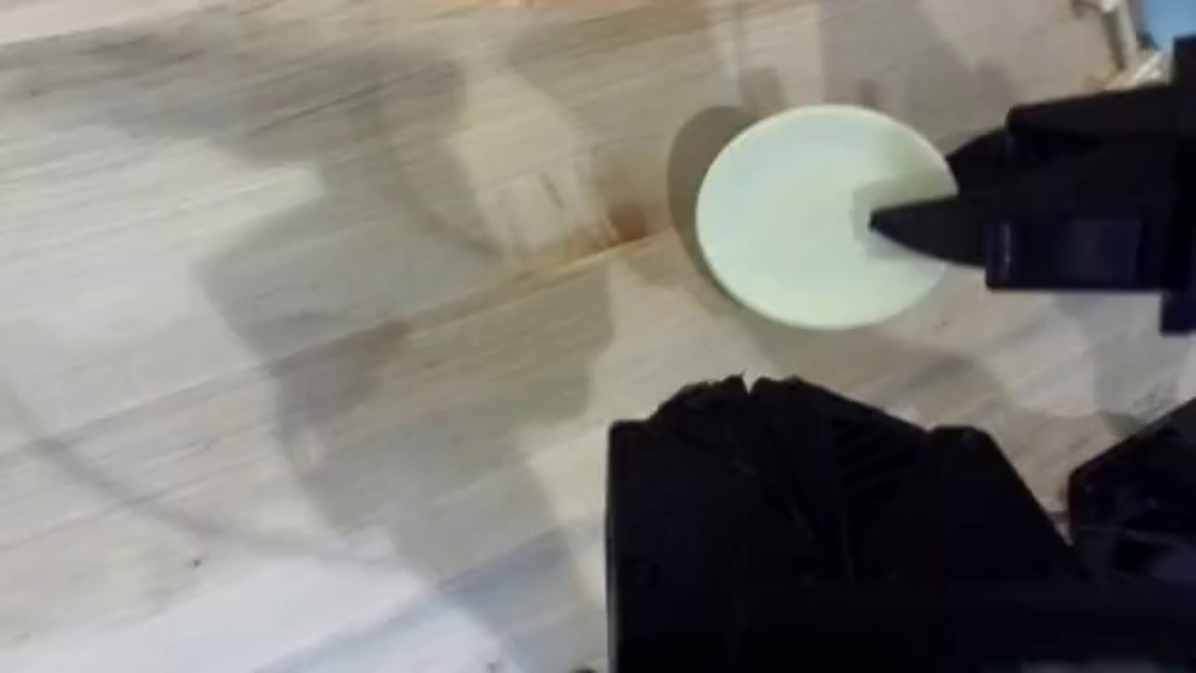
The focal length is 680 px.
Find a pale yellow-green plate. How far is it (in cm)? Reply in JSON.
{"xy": [828, 161], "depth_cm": 28.9}
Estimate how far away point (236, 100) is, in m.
0.269
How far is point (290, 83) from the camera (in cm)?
27.5
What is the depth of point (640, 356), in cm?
36.8
